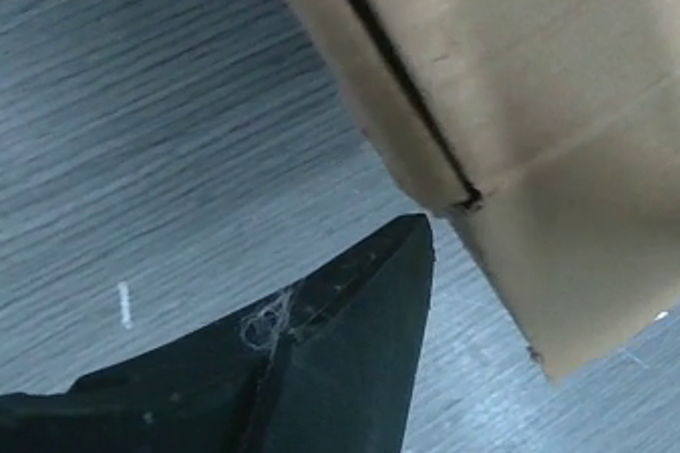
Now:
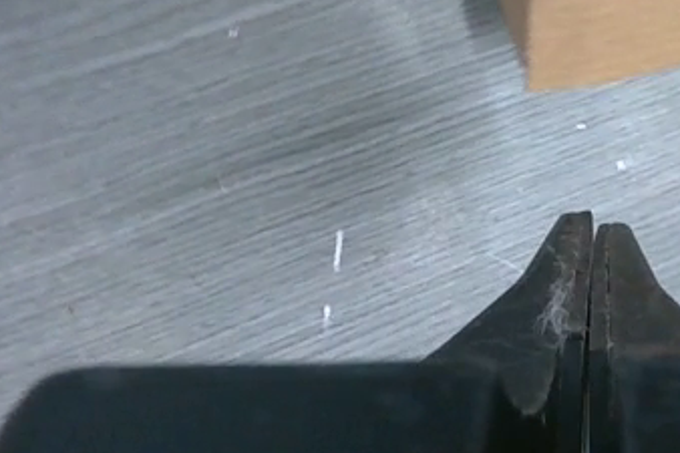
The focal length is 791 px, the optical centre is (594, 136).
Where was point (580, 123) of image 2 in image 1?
hidden
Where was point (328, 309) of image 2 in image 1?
hidden
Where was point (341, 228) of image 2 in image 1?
[122, 281]
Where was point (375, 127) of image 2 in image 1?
[142, 155]
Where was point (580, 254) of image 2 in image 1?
on the gripper
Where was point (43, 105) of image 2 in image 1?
out of view
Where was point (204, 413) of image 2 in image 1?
on the gripper
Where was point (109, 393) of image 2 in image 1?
on the gripper
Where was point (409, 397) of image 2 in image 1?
on the gripper
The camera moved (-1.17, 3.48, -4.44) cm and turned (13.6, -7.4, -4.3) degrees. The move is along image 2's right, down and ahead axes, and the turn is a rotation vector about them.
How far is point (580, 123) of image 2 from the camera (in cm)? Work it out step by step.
Same point in image 1: hidden, so can't triangulate
Estimated depth ≈ 21.3 cm
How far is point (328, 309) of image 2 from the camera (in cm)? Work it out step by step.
Same point in image 1: hidden, so can't triangulate
Estimated depth ≈ 19.8 cm
